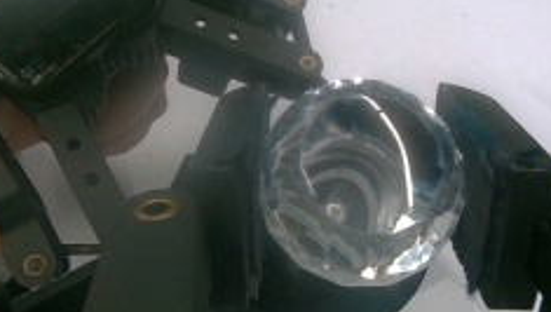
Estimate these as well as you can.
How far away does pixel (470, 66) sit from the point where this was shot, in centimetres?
Approximately 30 cm.
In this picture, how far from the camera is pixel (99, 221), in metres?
About 0.13 m.
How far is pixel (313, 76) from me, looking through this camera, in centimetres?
It's about 15 cm away.
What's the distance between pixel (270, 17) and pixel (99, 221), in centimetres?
roughly 8 cm
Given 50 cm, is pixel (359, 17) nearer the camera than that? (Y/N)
Y.
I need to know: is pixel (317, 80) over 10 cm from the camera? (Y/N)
Y.
